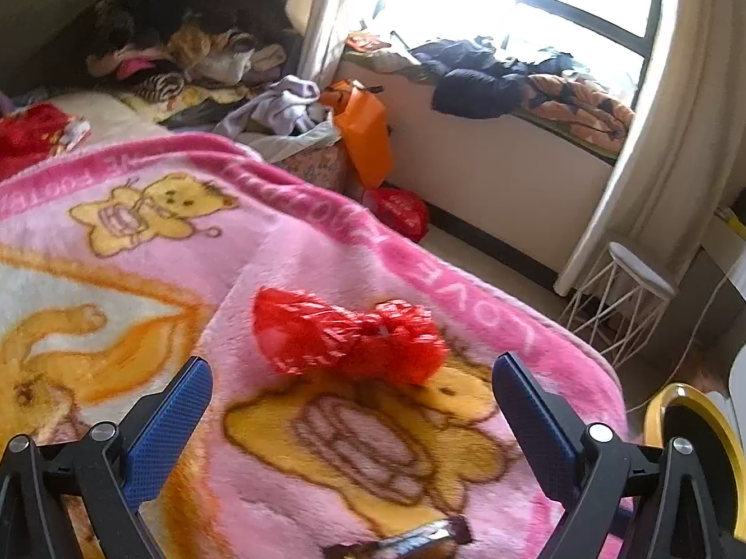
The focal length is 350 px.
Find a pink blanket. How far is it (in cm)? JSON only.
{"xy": [56, 298], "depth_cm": 22.5}
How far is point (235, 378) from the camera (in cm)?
20.9
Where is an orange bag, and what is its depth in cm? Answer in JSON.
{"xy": [362, 124], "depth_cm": 131.6}
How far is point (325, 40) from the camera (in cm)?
143.6
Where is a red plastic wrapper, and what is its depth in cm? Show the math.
Position in the image: (396, 344)
Opposite edges: (254, 328), (447, 347)
Apparent size = √((447 − 254)² + (347 − 328)²) = 194 px
True size ≈ 13.9 cm
Distance = focal length × true size ÷ apparent size = 350 × 13.9 ÷ 194 = 25.1 cm
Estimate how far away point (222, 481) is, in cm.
15.4
